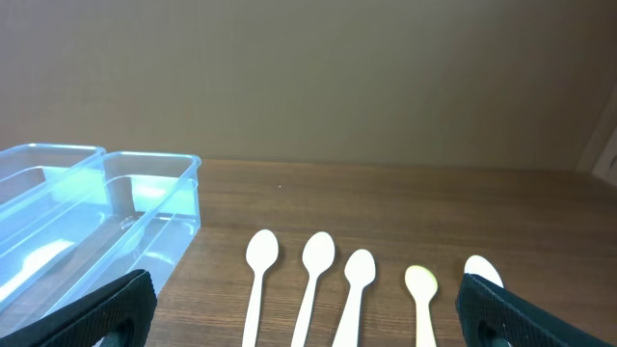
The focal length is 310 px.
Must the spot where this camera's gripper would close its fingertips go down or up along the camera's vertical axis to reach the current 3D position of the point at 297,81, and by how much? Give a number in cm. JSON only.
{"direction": "up", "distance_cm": 20.0}

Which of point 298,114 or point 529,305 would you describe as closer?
point 529,305

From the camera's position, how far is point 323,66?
21.89 inches

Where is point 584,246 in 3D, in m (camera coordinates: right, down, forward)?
(0.371, 0.099, 0.412)

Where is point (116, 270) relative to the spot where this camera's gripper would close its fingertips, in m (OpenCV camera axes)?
(-0.151, 0.044, 0.153)

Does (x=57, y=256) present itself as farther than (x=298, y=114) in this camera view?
No

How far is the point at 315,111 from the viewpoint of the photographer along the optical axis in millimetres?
594

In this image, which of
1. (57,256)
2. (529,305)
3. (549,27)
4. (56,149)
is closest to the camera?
(529,305)

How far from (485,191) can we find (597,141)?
10.80 inches

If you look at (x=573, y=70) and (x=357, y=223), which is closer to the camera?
(x=357, y=223)

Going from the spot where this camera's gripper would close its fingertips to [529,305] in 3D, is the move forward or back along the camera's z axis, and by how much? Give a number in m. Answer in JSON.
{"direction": "back", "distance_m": 0.024}

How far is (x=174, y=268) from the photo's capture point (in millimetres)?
358

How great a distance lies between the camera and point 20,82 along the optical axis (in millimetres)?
588

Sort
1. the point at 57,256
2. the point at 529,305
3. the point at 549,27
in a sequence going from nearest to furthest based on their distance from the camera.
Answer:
1. the point at 529,305
2. the point at 57,256
3. the point at 549,27

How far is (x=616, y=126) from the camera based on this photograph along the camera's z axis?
1.923 ft

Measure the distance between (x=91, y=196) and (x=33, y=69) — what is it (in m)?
0.371

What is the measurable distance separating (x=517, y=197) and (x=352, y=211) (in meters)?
0.294

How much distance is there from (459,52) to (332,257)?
42.3 cm

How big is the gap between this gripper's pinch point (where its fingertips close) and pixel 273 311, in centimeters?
23.9

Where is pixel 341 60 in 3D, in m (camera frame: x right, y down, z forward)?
(0.063, -0.197, 0.549)

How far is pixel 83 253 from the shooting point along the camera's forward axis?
0.374 m

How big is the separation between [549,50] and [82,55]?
0.824 m

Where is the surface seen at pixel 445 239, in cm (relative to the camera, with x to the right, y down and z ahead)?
(18.8, 9.0, 41.8)

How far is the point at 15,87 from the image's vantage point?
593mm

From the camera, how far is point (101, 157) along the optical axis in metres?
0.390

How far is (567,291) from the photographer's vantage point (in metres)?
0.340

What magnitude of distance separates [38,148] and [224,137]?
0.288 m
